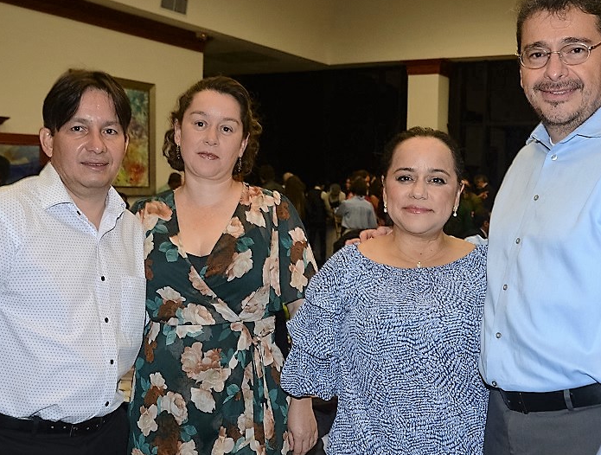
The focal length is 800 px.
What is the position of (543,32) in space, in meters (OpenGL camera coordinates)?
(0.55, 0.44, -1.81)

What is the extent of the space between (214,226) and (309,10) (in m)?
12.4

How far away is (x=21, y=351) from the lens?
2.03 m

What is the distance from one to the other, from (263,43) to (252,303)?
36.9 ft

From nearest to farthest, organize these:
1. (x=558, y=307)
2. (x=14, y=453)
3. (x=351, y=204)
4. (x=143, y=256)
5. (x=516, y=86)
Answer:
(x=558, y=307)
(x=14, y=453)
(x=143, y=256)
(x=351, y=204)
(x=516, y=86)

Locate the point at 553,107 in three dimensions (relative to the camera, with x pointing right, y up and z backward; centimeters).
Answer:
(57, 27, -180)

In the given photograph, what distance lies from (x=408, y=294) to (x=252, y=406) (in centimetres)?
67

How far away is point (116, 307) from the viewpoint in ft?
7.16

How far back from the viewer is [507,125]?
15143 mm

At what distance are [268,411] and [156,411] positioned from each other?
338mm

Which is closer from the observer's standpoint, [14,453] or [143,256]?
[14,453]

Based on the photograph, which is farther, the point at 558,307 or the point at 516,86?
the point at 516,86

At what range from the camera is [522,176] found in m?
2.01

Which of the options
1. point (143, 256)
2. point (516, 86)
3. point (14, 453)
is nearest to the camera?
point (14, 453)

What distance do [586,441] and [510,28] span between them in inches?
510

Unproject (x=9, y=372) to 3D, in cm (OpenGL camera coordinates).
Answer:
(-74, -37, -202)

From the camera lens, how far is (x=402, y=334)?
6.62ft

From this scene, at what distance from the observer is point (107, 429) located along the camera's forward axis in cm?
217

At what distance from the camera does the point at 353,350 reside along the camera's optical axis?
2.13m

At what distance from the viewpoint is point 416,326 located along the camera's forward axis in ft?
6.60

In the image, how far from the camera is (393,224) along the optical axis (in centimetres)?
227

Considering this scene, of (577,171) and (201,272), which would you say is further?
(201,272)

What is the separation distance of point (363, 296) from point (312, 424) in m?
0.59
